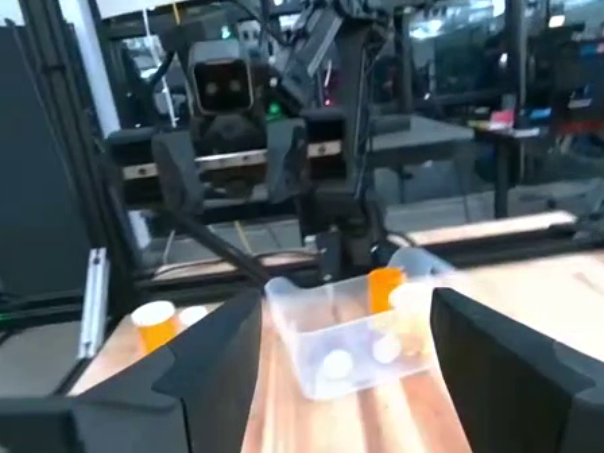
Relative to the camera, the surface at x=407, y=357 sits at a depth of 42.7 centimeters.
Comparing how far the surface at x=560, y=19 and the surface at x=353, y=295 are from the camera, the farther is the surface at x=560, y=19.
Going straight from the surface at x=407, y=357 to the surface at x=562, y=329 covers 18.6 centimeters.
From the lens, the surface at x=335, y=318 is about 55.9 centimeters away.
